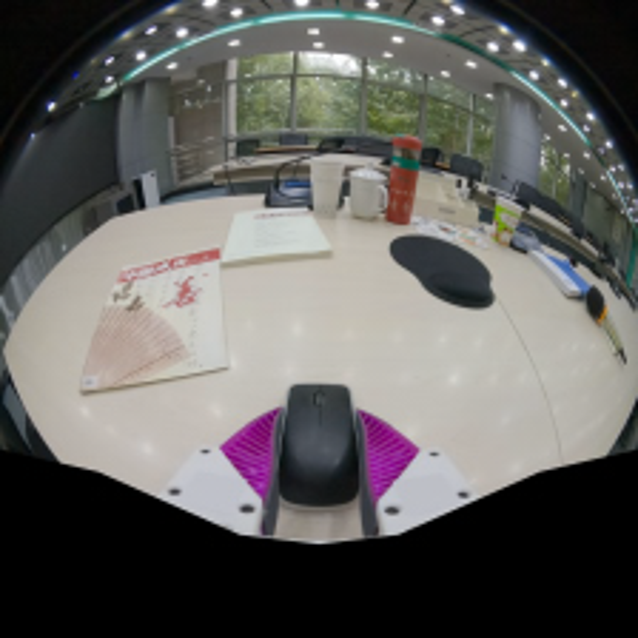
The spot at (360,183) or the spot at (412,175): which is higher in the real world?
It's the spot at (412,175).
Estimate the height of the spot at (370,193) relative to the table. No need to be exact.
It's 72 mm up.
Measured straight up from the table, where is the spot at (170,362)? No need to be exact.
It's 0 mm up.
